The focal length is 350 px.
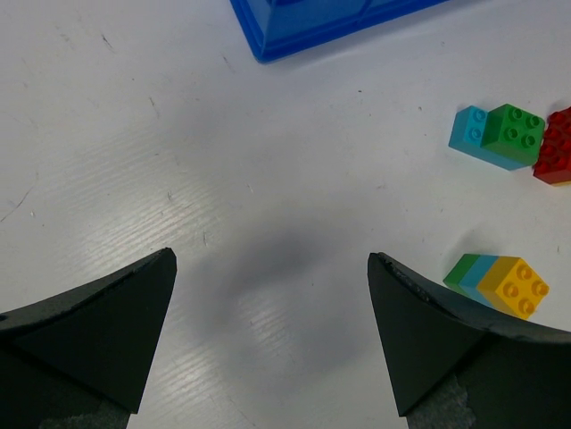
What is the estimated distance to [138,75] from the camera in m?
0.252

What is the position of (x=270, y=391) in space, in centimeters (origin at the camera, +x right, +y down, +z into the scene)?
(-1.0, 12.8, 25.6)

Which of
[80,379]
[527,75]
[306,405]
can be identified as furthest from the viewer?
[527,75]

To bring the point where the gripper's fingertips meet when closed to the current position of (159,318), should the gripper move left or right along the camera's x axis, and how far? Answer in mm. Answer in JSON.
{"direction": "left", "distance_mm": 42}

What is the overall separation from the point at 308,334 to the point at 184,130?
0.178m

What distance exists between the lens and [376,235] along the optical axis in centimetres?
27.8

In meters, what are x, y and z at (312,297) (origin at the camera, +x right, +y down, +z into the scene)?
(0.022, 0.061, 0.266)

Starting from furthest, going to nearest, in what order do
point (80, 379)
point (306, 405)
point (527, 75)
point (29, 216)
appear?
1. point (527, 75)
2. point (306, 405)
3. point (29, 216)
4. point (80, 379)

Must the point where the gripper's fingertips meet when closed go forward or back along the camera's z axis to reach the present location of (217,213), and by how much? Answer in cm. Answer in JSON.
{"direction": "forward", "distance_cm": 10.7}

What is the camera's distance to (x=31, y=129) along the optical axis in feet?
0.777

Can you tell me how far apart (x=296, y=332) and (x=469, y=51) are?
281 millimetres

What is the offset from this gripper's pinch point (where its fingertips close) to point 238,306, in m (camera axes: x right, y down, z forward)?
(-0.027, 0.048, 0.106)

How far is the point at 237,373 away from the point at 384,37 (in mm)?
291

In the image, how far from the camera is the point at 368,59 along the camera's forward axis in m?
0.286

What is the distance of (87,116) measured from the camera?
0.244 metres

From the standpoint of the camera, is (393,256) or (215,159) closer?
(215,159)

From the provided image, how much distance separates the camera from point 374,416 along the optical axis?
0.269 m

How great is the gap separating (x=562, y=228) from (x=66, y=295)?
37.8 centimetres

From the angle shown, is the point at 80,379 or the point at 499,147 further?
the point at 499,147

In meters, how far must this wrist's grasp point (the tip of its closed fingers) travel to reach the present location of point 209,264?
0.116

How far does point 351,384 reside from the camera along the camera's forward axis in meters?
0.267

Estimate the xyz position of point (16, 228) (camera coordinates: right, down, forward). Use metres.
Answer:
(-0.180, 0.008, 0.231)

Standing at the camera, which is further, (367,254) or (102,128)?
(367,254)

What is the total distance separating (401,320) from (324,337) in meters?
0.166

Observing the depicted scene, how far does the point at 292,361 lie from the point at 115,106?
0.740 feet

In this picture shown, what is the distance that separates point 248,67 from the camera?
0.267 m

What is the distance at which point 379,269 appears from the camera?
136mm
